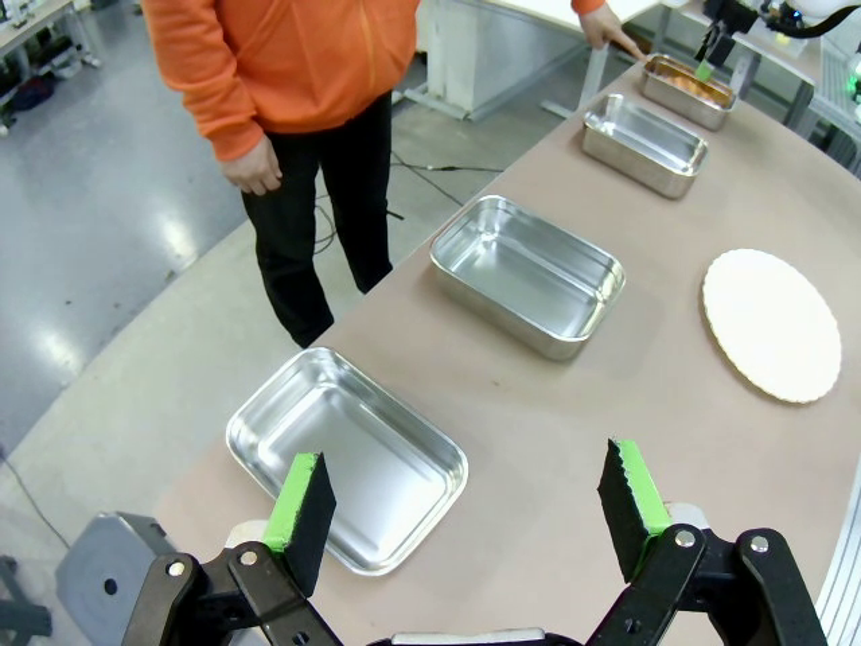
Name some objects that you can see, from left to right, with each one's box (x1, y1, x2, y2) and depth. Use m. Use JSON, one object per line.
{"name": "gray plastic stool", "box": [55, 513, 175, 646], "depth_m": 0.701}
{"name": "silver metal tray", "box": [227, 349, 468, 576], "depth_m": 0.419}
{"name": "silver metal tray", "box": [430, 196, 626, 359], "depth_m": 0.537}
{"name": "silver metal tray", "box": [584, 94, 708, 199], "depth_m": 0.677}
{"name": "silver metal tray", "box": [642, 55, 737, 131], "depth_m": 0.799}
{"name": "white round plate", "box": [702, 249, 841, 404], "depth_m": 0.508}

